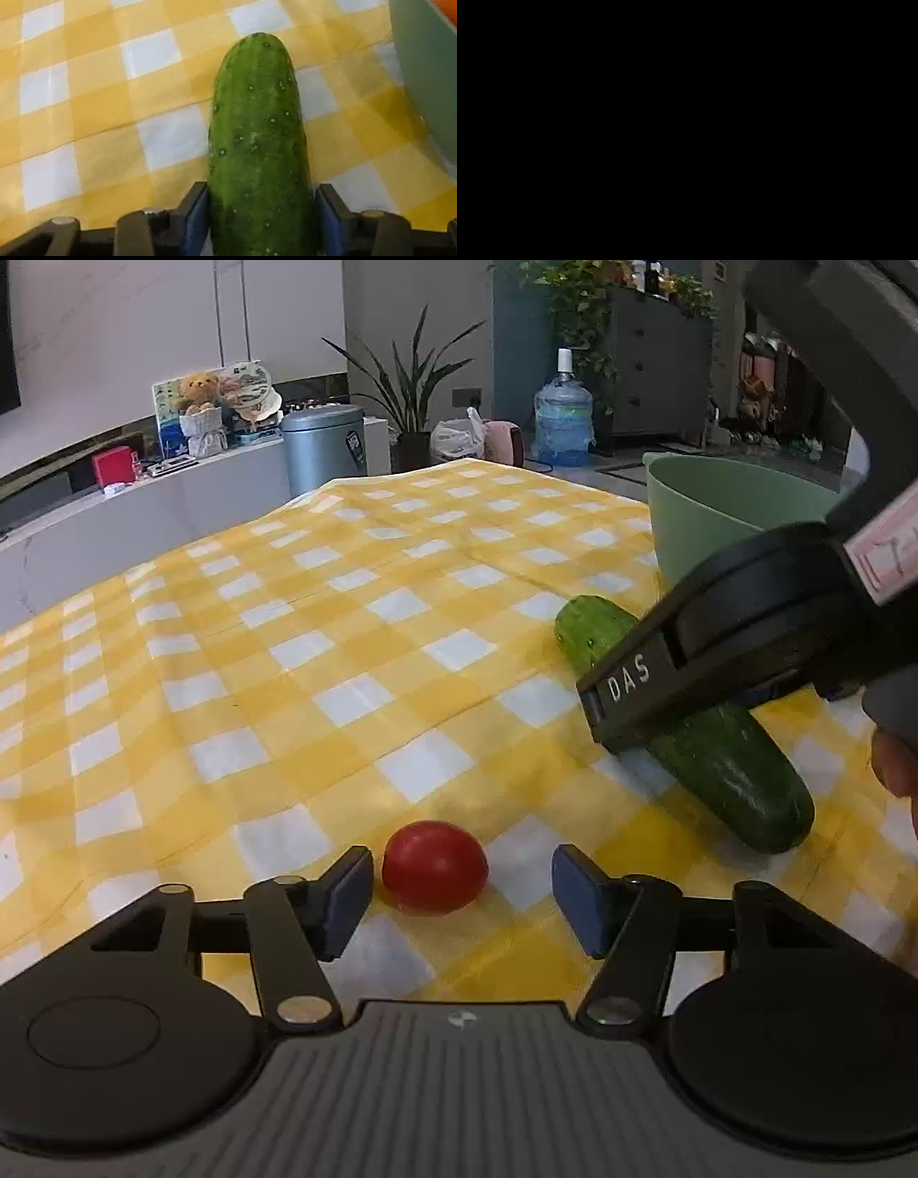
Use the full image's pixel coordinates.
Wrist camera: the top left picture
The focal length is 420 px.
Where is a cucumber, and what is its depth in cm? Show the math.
Location: (260, 167)
Edge pixels: (208, 168), (308, 162)
Span in pixels = √((308 - 208)² + (168 - 162)²) = 100 px
Real span ≈ 3.2 cm
Depth = focal length · real span / span in pixels = 420 · 3.2 / 100 = 13.4 cm
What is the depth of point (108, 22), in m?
0.228
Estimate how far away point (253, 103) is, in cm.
14.7
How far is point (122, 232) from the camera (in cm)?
8.4
